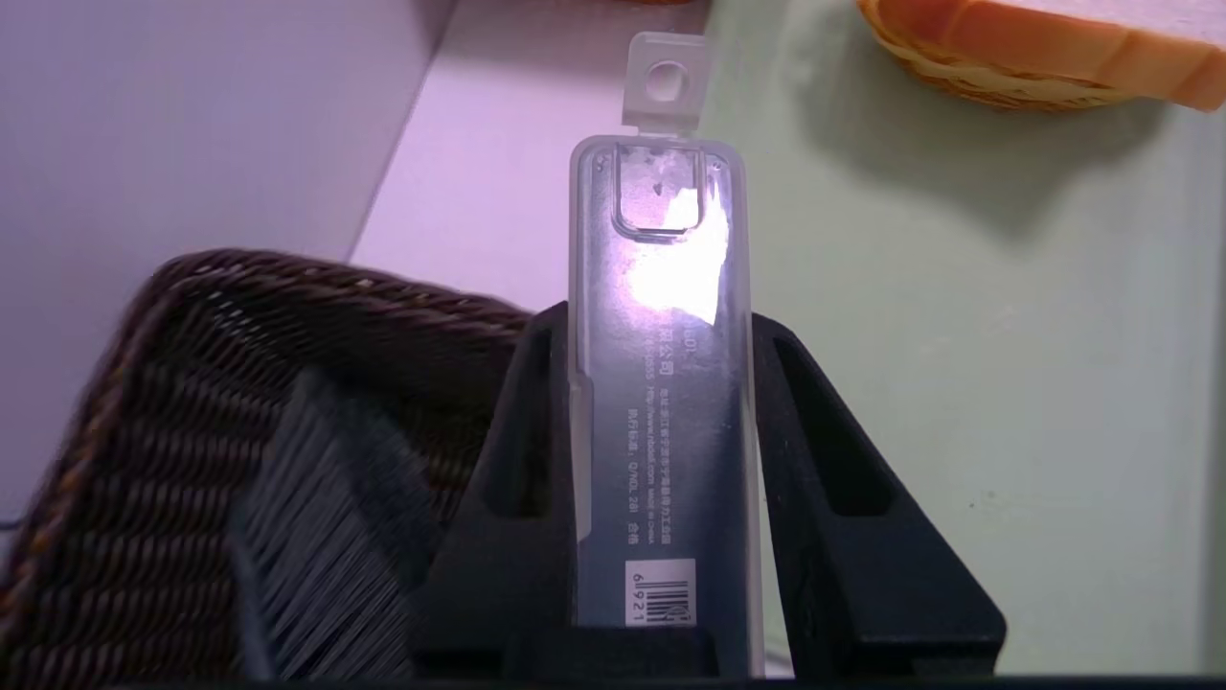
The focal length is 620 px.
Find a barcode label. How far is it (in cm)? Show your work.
Pixel: (662, 602)
Opposite edges: (625, 592), (694, 592)
Size in pixels = 694 - 625 = 69 px
Real size ≈ 1.2 cm
Depth = focal length * real size / size in pixels = 620 * 1.2 / 69 = 10.8 cm
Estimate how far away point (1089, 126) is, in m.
0.302
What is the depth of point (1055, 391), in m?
0.273
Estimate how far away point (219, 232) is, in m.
0.273
